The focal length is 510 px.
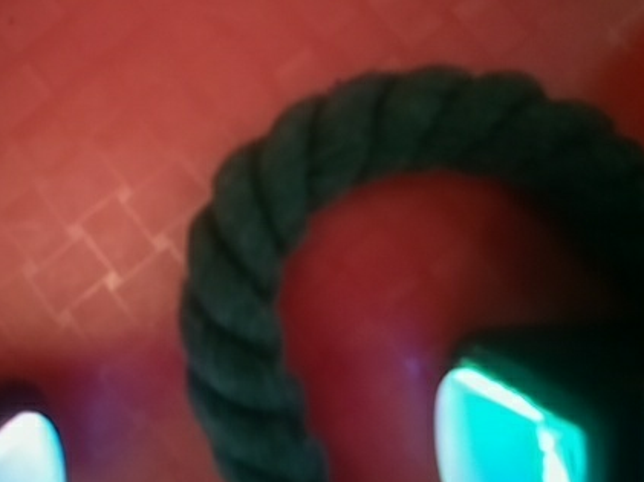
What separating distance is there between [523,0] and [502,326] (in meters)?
0.043

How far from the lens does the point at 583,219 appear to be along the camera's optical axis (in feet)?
0.215

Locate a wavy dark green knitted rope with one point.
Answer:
(234, 314)

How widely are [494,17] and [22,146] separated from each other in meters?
0.066

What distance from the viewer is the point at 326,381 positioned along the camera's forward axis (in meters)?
0.066

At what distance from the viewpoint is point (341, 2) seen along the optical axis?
66 millimetres

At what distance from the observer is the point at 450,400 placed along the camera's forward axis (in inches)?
2.52

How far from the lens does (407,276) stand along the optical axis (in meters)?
0.067

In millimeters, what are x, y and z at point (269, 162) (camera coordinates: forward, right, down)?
(59, -6, -9)

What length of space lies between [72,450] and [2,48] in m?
0.056

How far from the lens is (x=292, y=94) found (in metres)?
0.066

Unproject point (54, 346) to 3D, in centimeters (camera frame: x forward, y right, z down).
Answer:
(6.3, -3.5, 1.4)

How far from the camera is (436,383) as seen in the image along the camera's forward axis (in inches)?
2.64

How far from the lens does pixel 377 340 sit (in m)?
0.066

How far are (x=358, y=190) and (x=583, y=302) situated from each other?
0.107 feet
